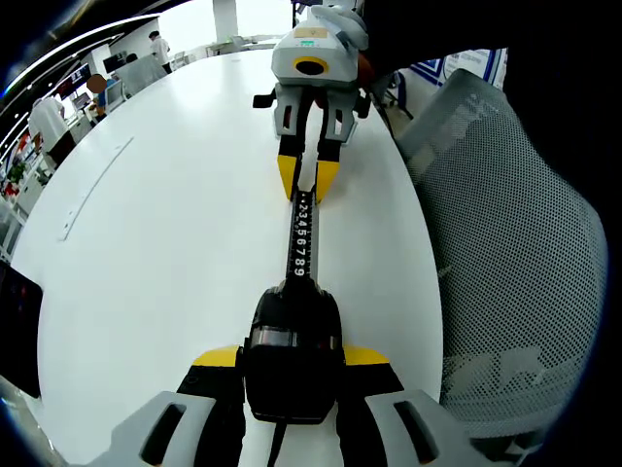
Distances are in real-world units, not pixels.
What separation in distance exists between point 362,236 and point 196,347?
0.195 metres

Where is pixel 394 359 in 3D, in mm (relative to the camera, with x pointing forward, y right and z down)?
(149, 84, 100)

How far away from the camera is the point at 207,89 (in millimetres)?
474

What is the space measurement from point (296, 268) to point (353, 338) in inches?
3.13

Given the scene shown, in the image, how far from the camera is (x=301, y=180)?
0.804 feet

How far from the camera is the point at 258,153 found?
27.4 cm

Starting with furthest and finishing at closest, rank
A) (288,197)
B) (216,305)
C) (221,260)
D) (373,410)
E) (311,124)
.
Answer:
(311,124)
(288,197)
(221,260)
(216,305)
(373,410)

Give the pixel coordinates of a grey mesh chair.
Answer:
(515, 244)

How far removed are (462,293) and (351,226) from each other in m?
0.151

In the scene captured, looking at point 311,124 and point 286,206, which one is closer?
point 286,206

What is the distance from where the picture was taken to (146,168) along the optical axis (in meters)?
0.275

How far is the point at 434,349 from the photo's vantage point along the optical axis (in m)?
0.150

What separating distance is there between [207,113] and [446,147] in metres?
0.479

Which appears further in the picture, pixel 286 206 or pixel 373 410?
pixel 286 206

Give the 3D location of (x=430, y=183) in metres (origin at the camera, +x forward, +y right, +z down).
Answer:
(0.257, 0.198, -0.096)

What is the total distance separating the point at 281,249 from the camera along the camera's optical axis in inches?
7.86

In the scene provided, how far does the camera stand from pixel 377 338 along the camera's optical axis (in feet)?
0.522

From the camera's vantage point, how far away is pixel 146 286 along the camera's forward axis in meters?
0.177
